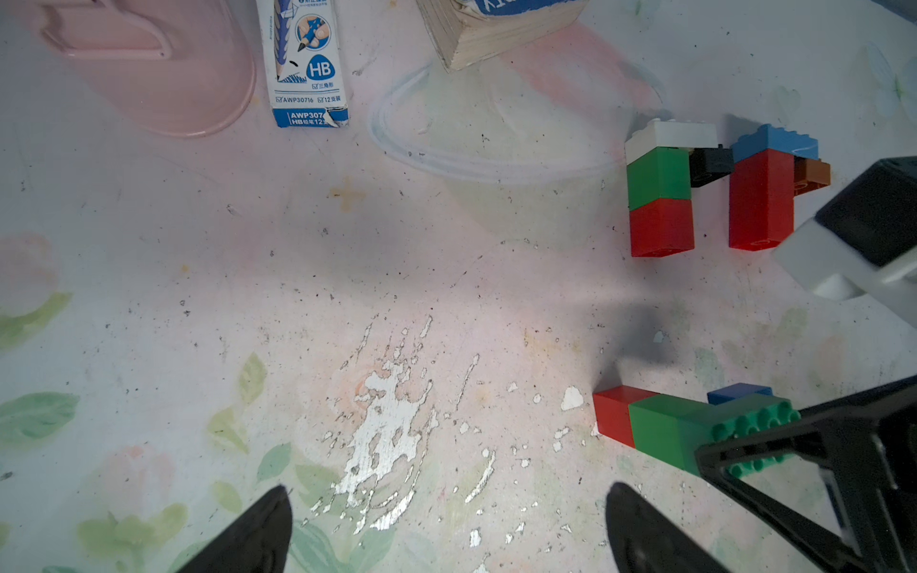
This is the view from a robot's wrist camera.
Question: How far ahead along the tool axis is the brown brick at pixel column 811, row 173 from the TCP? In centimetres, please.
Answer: About 25.0 centimetres, forward only.

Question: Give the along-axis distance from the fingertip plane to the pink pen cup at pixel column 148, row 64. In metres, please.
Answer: Something like 0.123 metres.

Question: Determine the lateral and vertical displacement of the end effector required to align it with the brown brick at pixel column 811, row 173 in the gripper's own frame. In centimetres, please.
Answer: Go 33.1 centimetres to the right and 5.8 centimetres up.

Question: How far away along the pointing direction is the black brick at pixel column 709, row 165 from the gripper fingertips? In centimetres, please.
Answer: 22.6 centimetres from the fingertips.

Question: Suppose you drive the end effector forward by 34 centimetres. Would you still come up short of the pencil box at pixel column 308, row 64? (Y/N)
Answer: N

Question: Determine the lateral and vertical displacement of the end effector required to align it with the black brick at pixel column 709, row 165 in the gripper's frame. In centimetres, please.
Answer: The in-plane displacement from the gripper axis to the black brick at pixel column 709, row 165 amounts to 21.8 centimetres to the right and 6.5 centimetres up.

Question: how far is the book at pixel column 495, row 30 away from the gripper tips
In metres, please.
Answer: 0.272 metres in a straight line.

